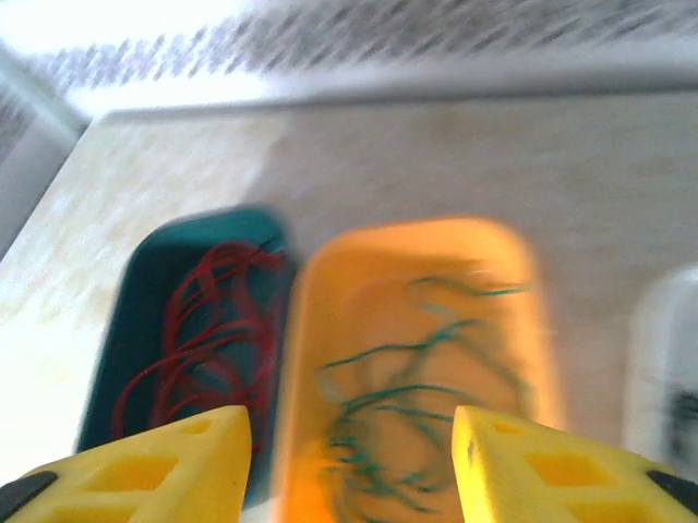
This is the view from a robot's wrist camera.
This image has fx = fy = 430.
> Along the approach vector, what's the offset from the TCP to the blue-green tub at x=108, y=360, in cm?
21.7 cm
> Is the white tub at x=654, y=350 to the gripper's left or to its right?
right
> Tell me the sideways offset of the blue-green tub at x=108, y=360 relative to the end effector. Report lengths in cm.
left by 20.0 cm
> what is distance of the white tub at x=654, y=350 to the camera
Report lengths in cm.
28.6 cm
> Am I, at my fingertips, closer than 49 cm to the orange tub at x=414, y=235?
yep
